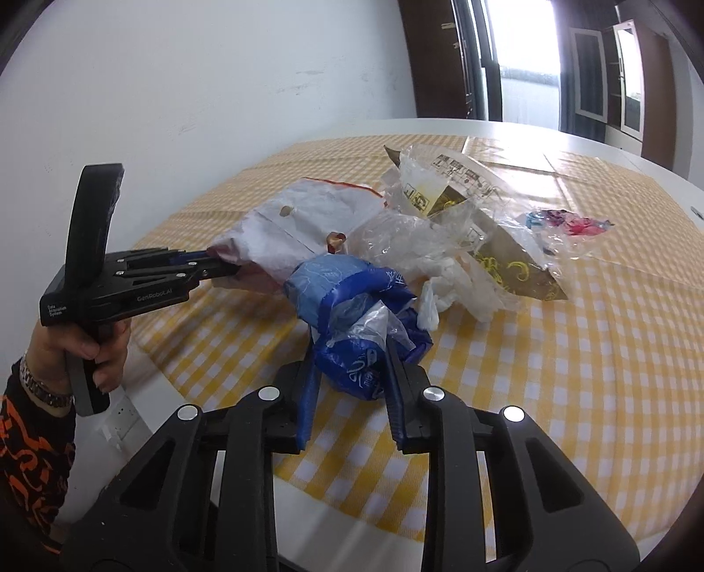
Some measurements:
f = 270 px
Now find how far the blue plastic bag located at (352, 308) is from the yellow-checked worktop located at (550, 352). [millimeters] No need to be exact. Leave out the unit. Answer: 144
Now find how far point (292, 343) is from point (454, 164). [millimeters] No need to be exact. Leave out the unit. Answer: 176
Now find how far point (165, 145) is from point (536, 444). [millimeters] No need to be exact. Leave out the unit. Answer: 815
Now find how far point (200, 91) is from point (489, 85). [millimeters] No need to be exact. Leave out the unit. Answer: 3198
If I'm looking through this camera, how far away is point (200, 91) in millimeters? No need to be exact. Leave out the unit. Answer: 546
